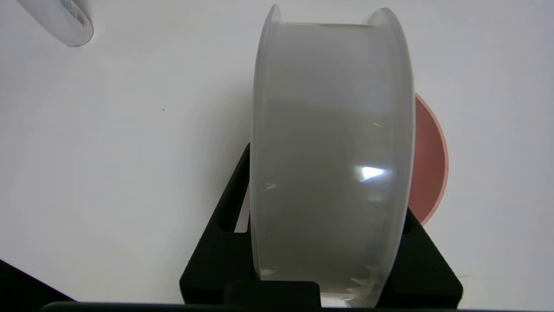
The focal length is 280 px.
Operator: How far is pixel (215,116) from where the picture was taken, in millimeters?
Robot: Approx. 309 mm
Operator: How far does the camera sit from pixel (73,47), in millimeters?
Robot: Approx. 338 mm
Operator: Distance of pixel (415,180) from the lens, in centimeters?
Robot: Approx. 23.5 cm
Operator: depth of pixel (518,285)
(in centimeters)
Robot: Approx. 25.6 cm
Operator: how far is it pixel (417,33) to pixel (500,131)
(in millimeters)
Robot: Approx. 148 mm
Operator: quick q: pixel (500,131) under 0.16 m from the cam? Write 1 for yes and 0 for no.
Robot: 0
